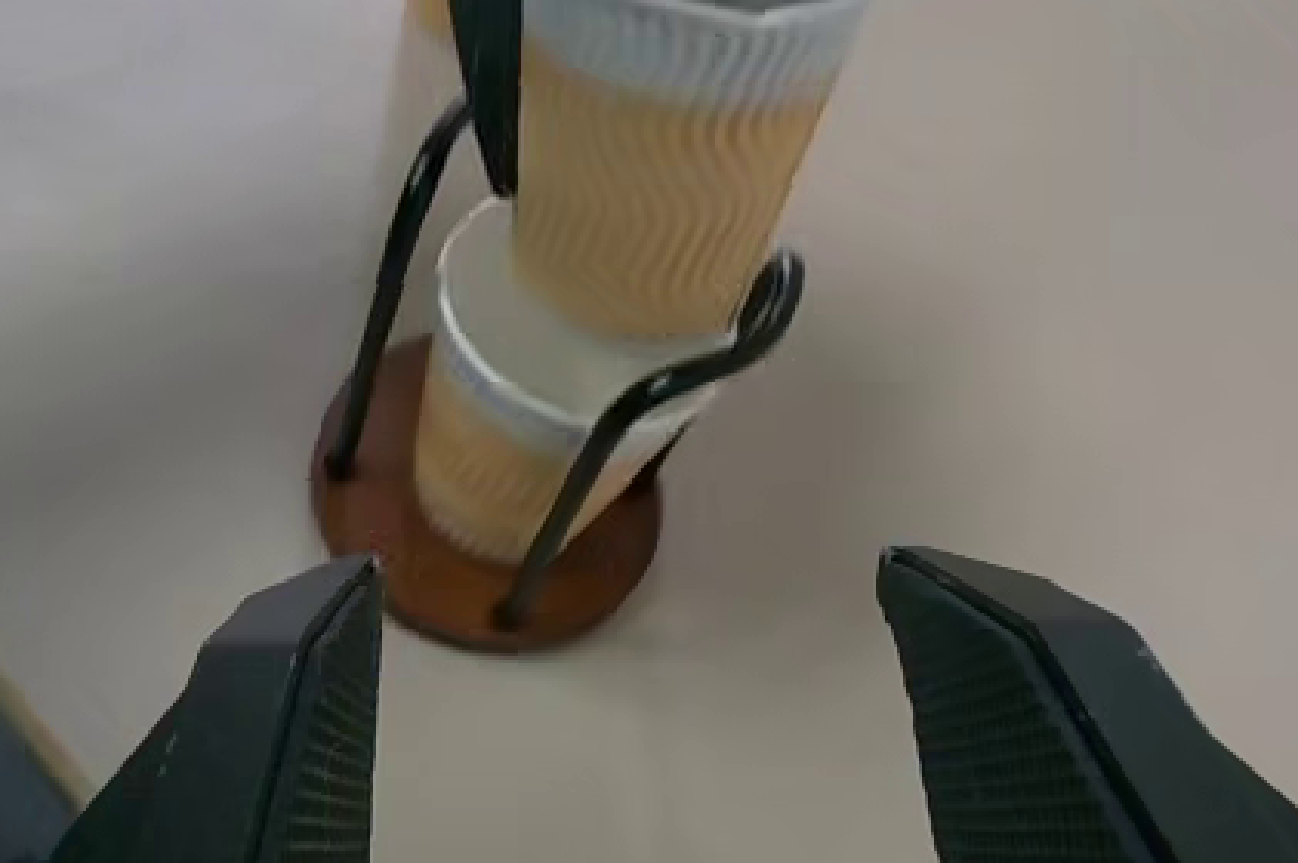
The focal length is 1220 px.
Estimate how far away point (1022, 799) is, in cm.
7.7
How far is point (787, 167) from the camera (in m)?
0.248
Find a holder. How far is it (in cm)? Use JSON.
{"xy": [460, 599], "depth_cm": 34.0}
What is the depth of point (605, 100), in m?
0.227
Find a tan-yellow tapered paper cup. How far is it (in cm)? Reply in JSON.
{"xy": [679, 78], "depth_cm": 21.9}
